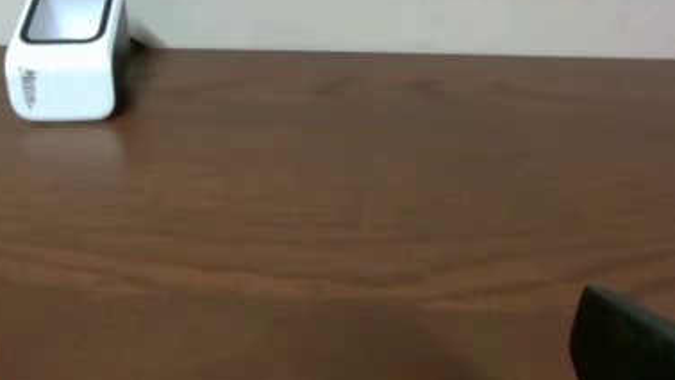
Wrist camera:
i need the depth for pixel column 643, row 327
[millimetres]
Approx. 85 millimetres.
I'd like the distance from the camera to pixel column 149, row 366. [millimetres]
Approx. 280 millimetres.
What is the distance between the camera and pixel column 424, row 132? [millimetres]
Approx. 469 millimetres.
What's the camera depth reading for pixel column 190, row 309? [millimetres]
Approx. 311 millimetres.
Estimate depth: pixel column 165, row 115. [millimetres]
Approx. 476 millimetres.
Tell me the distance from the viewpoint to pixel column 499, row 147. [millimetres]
Approx. 457 millimetres.
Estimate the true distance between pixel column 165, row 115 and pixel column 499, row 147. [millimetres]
Approx. 270 millimetres.
